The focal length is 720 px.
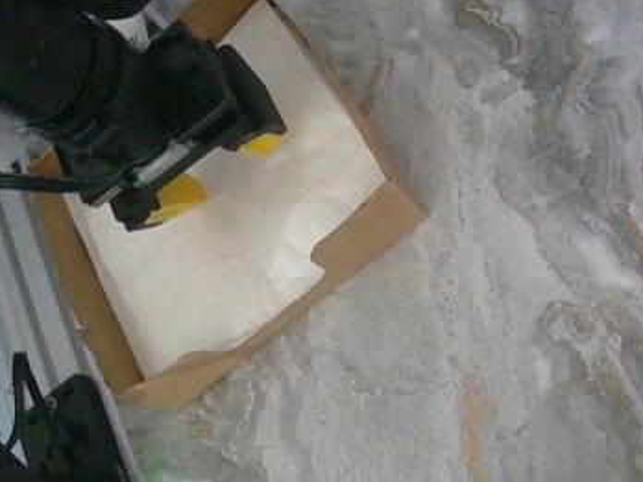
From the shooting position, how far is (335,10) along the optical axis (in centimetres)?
50.9

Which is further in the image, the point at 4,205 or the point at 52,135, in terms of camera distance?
the point at 4,205

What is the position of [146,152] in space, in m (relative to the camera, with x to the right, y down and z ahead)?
(-0.086, -0.043, 0.363)

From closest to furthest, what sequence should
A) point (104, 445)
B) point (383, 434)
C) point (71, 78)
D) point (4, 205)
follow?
1. point (71, 78)
2. point (383, 434)
3. point (104, 445)
4. point (4, 205)

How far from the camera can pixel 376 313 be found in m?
0.421

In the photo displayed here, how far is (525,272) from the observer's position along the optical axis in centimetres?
38.8

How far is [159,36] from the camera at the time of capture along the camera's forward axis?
381 millimetres

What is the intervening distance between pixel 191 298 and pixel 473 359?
18.5 centimetres

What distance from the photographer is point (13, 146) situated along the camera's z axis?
2.008 feet

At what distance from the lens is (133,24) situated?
40.1 cm

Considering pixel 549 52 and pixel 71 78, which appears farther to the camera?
pixel 549 52

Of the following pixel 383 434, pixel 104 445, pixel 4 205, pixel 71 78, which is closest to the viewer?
pixel 71 78

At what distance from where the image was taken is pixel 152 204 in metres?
0.406

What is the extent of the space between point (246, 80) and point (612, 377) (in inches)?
9.77

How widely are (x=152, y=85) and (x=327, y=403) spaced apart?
19.9 centimetres

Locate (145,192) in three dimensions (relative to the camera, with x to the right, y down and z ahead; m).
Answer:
(-0.093, -0.025, 0.387)

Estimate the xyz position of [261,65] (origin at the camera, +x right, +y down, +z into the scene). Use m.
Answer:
(-0.040, -0.116, 0.494)

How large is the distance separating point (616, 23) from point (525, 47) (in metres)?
0.051

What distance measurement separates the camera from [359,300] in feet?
1.409

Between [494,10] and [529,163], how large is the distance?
0.106 meters

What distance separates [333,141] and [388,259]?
80 millimetres

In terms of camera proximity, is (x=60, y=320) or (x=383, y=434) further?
(x=60, y=320)

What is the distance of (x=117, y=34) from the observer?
13.34 inches
